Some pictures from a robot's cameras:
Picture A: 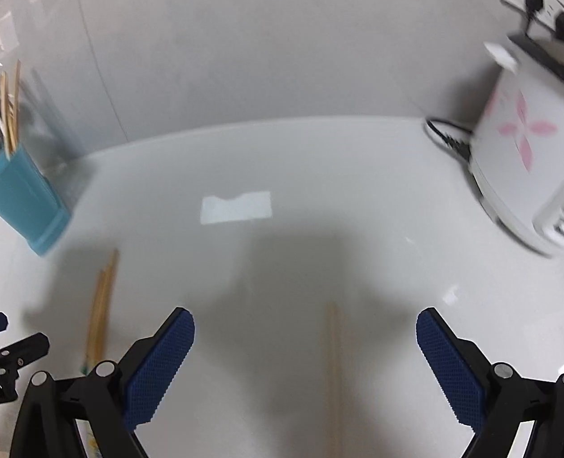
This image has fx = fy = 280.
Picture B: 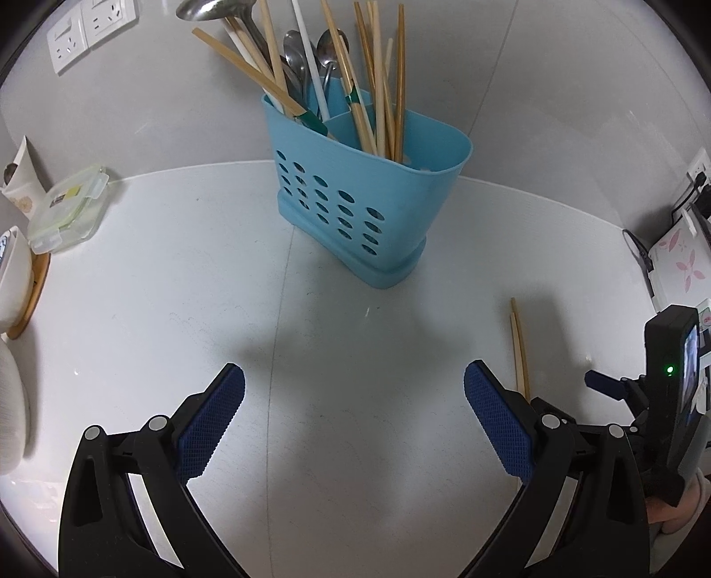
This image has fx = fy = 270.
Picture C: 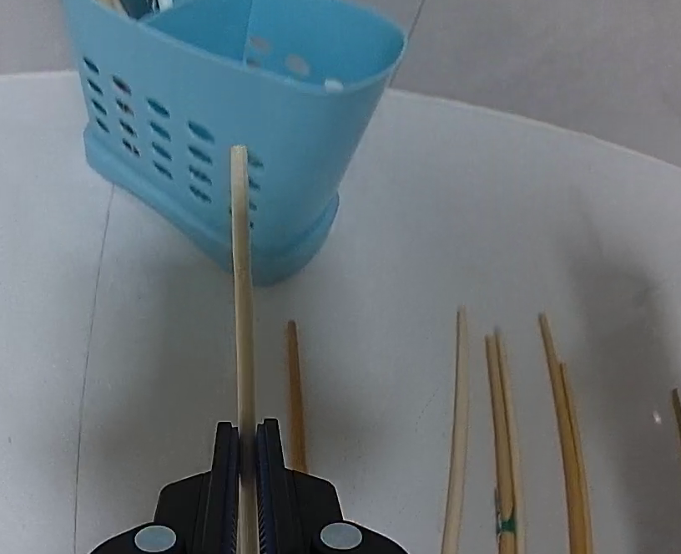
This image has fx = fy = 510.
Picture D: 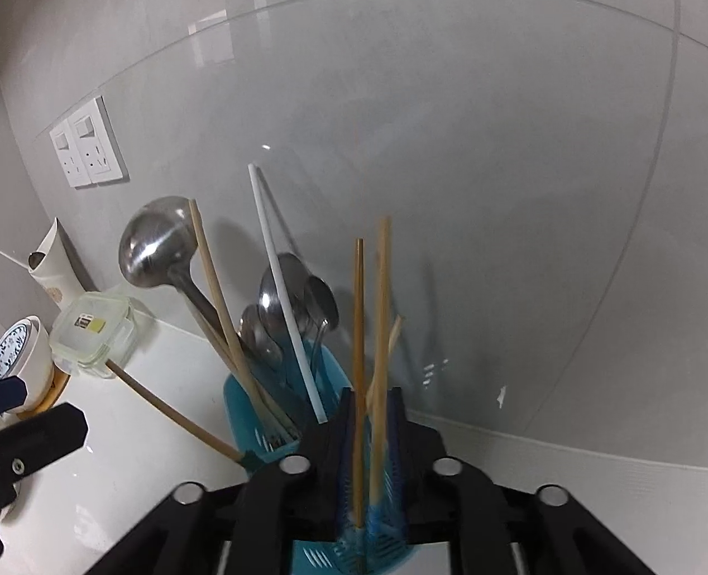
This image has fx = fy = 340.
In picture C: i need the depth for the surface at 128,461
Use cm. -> It's about 21.3 cm away.
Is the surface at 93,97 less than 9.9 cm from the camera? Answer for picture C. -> No
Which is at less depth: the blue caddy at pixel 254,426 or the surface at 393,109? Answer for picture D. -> The surface at 393,109 is nearer the lens.
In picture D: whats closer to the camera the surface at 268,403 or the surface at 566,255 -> The closer one is the surface at 566,255.
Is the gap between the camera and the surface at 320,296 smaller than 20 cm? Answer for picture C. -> No
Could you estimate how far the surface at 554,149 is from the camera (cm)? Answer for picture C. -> About 43.1 cm from the camera.
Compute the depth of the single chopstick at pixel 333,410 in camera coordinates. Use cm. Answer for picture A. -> It's about 17.8 cm away.
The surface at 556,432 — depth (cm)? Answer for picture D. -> Around 25.6 cm.
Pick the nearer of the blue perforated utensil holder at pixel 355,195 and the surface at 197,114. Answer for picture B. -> Pretty sure it's the blue perforated utensil holder at pixel 355,195.
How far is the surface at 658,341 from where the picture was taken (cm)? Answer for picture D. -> That's 15.2 cm.
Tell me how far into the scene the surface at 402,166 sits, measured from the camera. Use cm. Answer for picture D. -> The surface at 402,166 sits about 16.6 cm away.
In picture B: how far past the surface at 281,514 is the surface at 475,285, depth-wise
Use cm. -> The gap is 10.7 cm.
